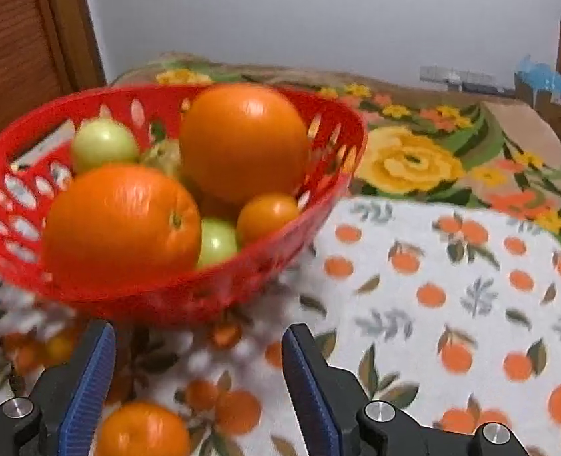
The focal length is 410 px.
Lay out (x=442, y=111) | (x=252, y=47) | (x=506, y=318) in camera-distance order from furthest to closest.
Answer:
(x=252, y=47), (x=442, y=111), (x=506, y=318)

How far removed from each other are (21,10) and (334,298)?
1241 millimetres

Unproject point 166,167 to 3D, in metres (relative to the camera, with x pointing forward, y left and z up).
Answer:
(0.275, 0.079, 0.043)

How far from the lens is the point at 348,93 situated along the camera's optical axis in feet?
3.95

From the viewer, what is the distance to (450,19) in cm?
171.8

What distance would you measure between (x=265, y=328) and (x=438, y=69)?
2.06m

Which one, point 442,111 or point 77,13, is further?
point 77,13

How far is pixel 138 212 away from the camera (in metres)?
0.17

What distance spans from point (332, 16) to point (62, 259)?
6.643ft

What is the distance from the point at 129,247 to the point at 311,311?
0.13 meters

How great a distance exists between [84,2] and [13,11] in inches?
48.61

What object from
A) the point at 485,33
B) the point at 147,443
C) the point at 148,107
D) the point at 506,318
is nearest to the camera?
the point at 147,443

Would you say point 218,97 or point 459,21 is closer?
point 218,97

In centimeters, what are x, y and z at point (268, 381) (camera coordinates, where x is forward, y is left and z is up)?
(21.4, 0.4, -8.3)

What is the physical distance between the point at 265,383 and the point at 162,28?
2.26 metres

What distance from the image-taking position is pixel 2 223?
0.21m

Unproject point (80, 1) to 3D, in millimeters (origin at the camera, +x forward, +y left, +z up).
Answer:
(1849, 1065, 1296)

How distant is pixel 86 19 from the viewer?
1.93 meters

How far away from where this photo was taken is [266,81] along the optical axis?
1.27m

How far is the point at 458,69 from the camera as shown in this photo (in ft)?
6.15

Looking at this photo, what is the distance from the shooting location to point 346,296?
10.23 inches

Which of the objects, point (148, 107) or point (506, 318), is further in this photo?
point (148, 107)

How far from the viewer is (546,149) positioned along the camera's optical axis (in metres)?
0.97
